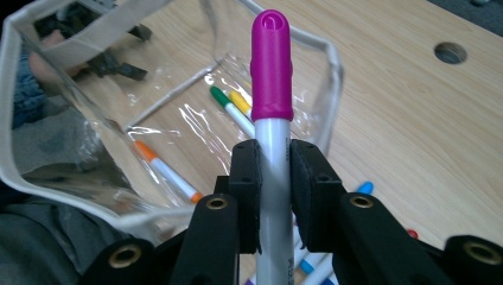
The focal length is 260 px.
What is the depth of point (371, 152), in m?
0.353
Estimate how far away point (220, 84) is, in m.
0.420
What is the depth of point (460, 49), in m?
0.421
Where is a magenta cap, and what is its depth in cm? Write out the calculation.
Location: (272, 58)
Edge pixels: (250, 66), (290, 65)
Size in the image = √((290 − 250)² + (66 − 65)²) = 40 px
True size ≈ 1.8 cm
Depth = focal length × true size ÷ size in the image = 260 × 1.8 ÷ 40 = 11.7 cm
